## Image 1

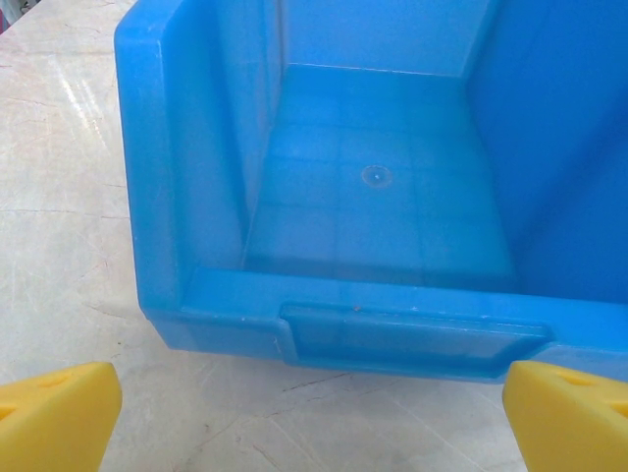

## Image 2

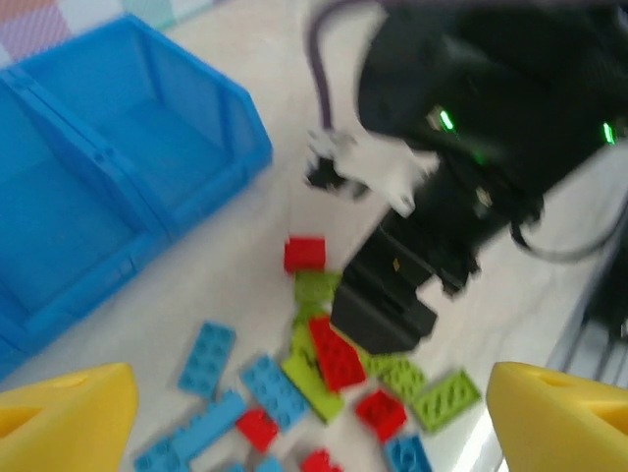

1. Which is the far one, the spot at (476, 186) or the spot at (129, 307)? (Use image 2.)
the spot at (129, 307)
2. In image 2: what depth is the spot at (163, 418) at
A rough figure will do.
approx. 34 cm
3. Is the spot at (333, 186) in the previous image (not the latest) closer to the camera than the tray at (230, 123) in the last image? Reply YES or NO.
YES
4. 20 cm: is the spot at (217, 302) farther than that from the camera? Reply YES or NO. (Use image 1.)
NO
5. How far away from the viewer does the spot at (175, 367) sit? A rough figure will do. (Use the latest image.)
approx. 36 cm
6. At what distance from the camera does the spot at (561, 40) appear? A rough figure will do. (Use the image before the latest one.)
approx. 16 cm
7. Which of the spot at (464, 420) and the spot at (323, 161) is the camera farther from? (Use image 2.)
the spot at (464, 420)
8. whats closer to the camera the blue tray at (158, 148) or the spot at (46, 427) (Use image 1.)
the spot at (46, 427)
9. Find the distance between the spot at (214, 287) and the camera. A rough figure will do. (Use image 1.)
approx. 11 cm
